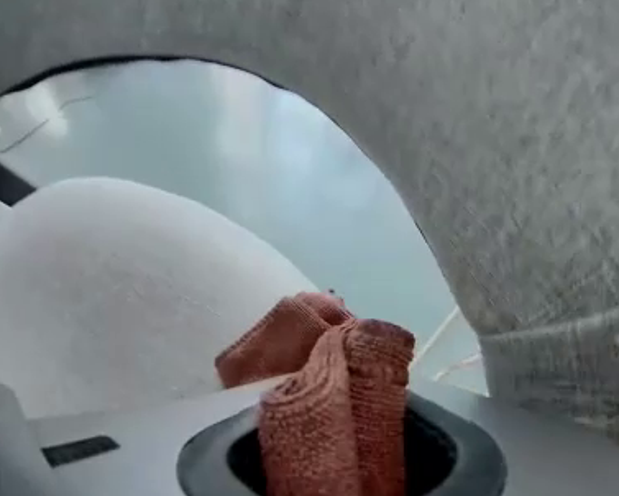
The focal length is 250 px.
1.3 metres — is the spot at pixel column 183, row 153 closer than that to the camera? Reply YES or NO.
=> YES.
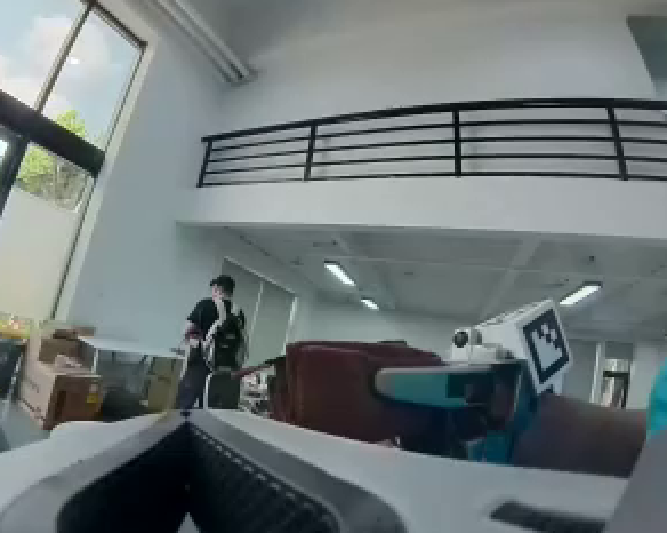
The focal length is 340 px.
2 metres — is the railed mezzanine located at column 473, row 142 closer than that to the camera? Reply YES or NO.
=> NO.
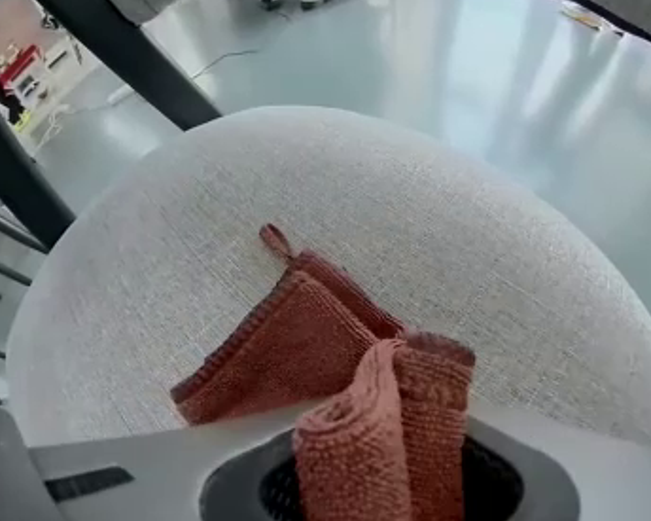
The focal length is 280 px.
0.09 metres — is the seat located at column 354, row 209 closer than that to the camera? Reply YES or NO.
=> NO.
